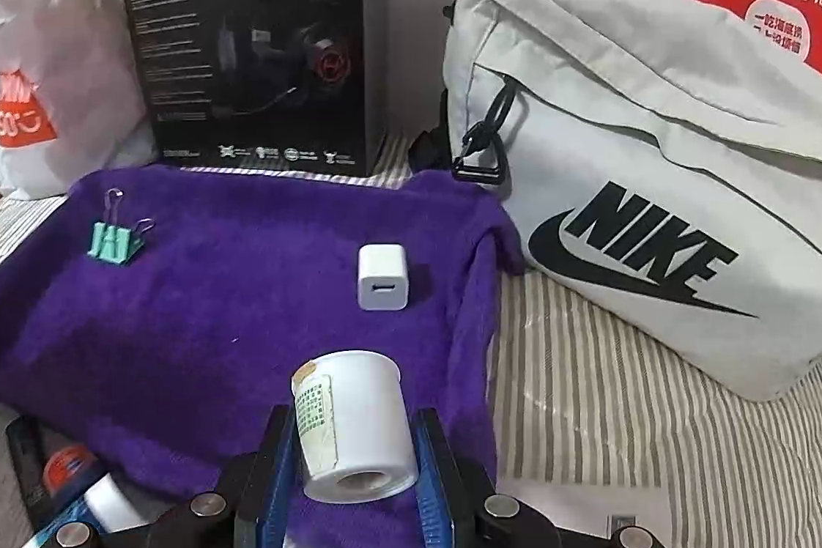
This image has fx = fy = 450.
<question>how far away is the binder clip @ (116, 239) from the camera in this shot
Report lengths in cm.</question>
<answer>29.8</answer>
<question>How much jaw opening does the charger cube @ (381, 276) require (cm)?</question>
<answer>2.8</answer>
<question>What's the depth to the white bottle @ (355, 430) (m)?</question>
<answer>0.101</answer>
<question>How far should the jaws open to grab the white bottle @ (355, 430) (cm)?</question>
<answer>2.7</answer>
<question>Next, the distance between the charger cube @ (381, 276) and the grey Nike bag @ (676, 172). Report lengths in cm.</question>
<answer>17.2</answer>
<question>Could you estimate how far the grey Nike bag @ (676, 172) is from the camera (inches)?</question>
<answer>7.1</answer>
